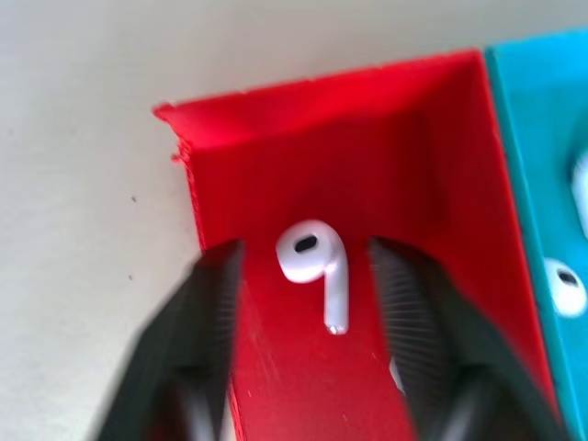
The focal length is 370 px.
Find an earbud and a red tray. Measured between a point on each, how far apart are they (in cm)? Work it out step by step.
Earbud: at (310, 250), depth ~ 10.4 cm
Red tray: at (389, 151), depth ~ 11.2 cm
Gap in the image plane ~ 3.9 cm
Depth gap = 11.2 - 10.4 = 0.8 cm
Distance = sqrt(gap in the image plane**2 + depth gap**2) = sqrt(3.9**2 + 0.8**2) = 4.0 cm
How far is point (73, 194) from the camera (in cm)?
12.0
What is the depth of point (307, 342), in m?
0.11
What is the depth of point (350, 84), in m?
0.09
